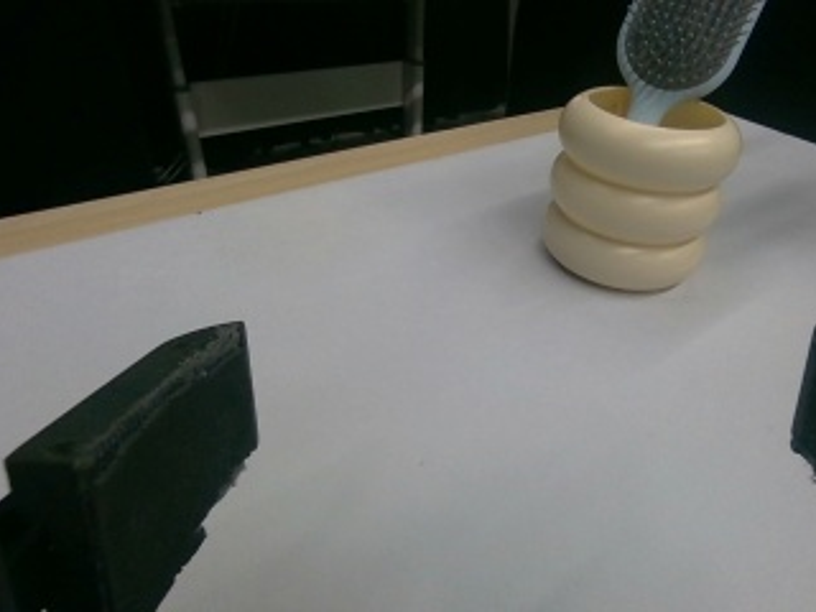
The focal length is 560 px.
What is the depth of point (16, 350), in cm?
25.5
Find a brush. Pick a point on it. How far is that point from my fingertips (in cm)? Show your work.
Where the fingertips would meet: pixel (521, 342), depth ~ 11.4 cm
Brush: pixel (682, 39), depth ~ 29.9 cm
Ahead = object depth - fingertip depth = 29.9 - 11.4 = 18.5 cm
Right of the fingertips ~ 10.3 cm
Down from the fingertips ~ -15.3 cm
Straight-line distance = sqrt(ahead**2 + right**2 + down**2) = sqrt(18.5**2 + 10.3**2 + (-15.3)**2) = 26.1 cm
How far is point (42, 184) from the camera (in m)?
1.280
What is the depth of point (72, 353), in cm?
25.8
